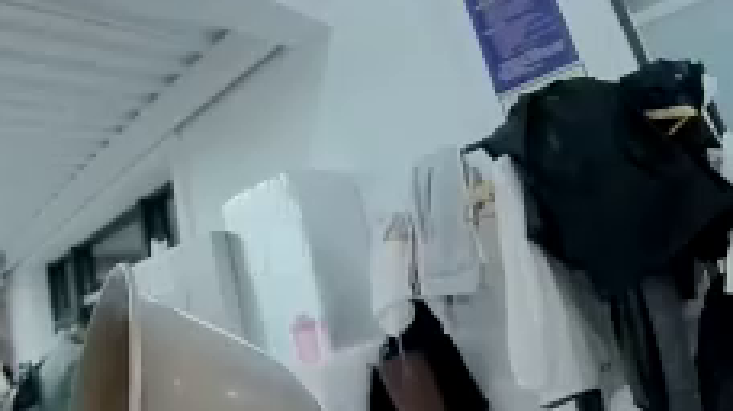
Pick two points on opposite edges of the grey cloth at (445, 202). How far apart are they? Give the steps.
Real size: about 42.9 cm
Endpoints: (443, 149), (449, 296)
Size in pixels = sqrt((449 - 443)^2 + (296 - 149)^2) = 147 px
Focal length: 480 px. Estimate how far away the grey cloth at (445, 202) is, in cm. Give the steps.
Depth = focal length * real size / size in pixels = 480 * 42.9 / 147 = 140.1 cm
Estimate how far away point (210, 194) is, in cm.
256.3
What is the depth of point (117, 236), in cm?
401.9
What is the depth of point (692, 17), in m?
1.39
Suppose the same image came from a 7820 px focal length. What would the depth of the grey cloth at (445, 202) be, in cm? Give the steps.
Depth = focal length * real size / size in pixels = 7820 * 42.9 / 147 = 2282.2 cm
